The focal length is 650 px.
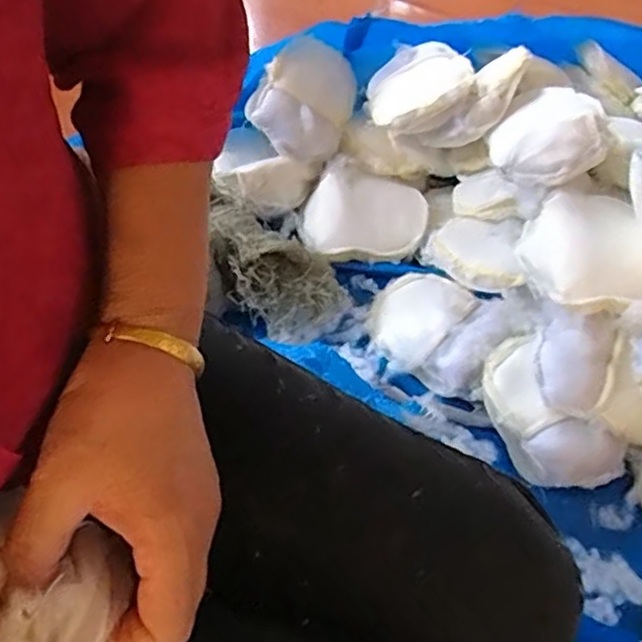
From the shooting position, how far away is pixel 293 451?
355 millimetres

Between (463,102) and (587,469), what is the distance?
0.470 meters

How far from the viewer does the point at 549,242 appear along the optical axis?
73.5 centimetres

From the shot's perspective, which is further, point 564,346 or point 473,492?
point 564,346

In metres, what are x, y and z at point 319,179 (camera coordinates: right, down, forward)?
(-0.002, -0.209, 0.931)

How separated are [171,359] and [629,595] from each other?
0.599 m

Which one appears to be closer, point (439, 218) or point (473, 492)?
point (473, 492)

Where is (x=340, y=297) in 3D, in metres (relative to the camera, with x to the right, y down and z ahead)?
(0.026, -0.033, 0.832)

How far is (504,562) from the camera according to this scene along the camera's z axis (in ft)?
1.060

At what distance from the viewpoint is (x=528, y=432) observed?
73.4 centimetres

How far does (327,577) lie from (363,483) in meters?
0.050

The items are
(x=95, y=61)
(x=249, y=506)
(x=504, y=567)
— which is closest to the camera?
(x=95, y=61)

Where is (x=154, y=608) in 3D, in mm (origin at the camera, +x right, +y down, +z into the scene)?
(-62, 106, 256)

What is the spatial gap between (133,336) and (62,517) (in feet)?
0.233

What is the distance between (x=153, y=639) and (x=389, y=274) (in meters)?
0.685

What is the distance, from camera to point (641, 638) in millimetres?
654

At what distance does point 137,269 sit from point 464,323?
58.2 cm

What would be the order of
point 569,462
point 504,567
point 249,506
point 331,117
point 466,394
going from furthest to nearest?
point 331,117
point 466,394
point 569,462
point 249,506
point 504,567

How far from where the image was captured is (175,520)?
10.02 inches

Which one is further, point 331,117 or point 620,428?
point 331,117

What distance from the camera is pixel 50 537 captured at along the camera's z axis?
0.836ft

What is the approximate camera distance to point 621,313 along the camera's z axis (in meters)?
0.698

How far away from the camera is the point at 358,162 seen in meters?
0.939
